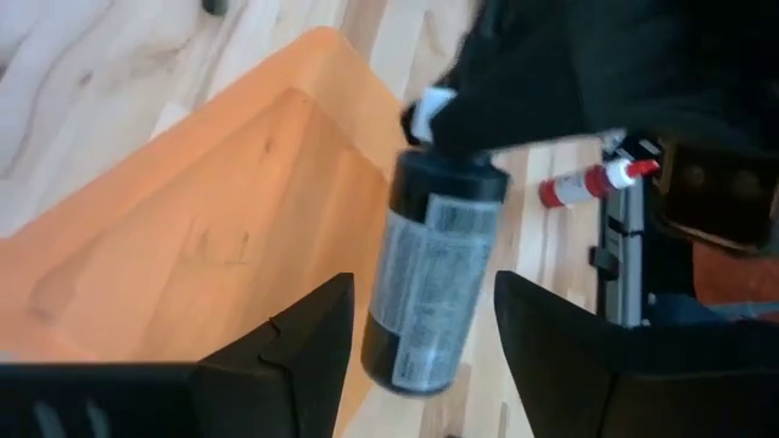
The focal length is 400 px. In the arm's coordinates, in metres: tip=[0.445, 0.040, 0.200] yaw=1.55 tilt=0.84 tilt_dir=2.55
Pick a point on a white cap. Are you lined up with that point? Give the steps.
White cap: at (436, 96)
Where the gripper would land, going straight down: (428, 291)
Offset right in the picture ≈ -0.011 m, ignoring height (the point only appears right of the landing spot because of the viewpoint)
Offset up in the picture ≈ 0.047 m
Picture right, in the arm's axes = (cos(yaw), sin(yaw)) = (cos(1.55), sin(1.55)) = (0.021, 1.000)
Picture up, in the arm's axes = (-sin(yaw), cos(yaw)) = (-1.000, 0.021)
Move = offset right * picture right + offset up * picture up = -0.011 * (0.021, 1.000) + 0.047 * (-1.000, 0.021) = (-0.047, -0.010) m
Target = tip + move = (0.445, 0.040) + (-0.047, -0.010) = (0.398, 0.030) m
Length of the move = sqrt((-0.047)^2 + (-0.010)^2) = 0.048 m
Lined up (within 0.02 m)? 0.048 >= 0.02, so no
